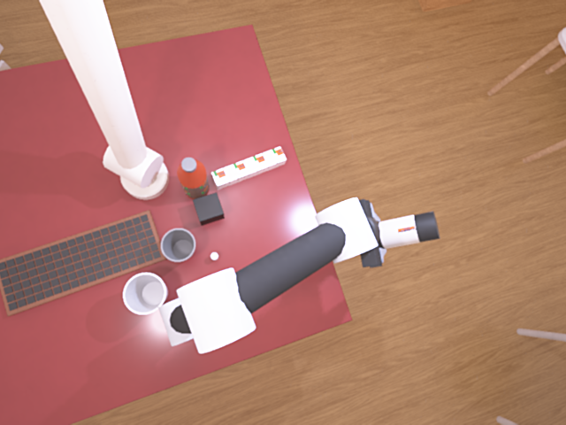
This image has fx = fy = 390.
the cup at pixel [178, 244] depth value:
0.962 m.
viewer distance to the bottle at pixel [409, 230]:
0.800 m.
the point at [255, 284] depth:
0.480 m.
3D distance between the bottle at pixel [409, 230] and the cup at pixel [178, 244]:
0.548 m.
